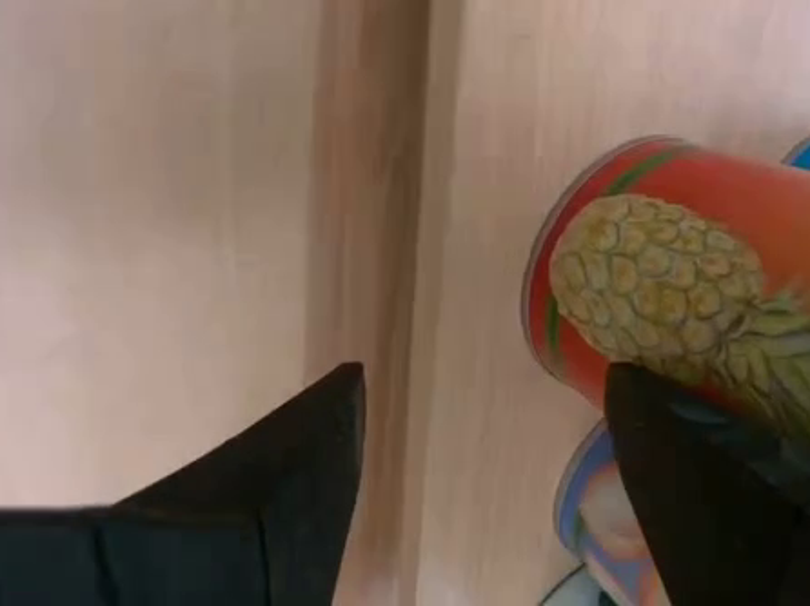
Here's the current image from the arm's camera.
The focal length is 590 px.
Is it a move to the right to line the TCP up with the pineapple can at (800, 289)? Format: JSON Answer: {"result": true}
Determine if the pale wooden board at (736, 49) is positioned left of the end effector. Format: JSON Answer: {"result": false}
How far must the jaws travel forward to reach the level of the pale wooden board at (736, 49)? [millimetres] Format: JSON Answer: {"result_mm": 54}
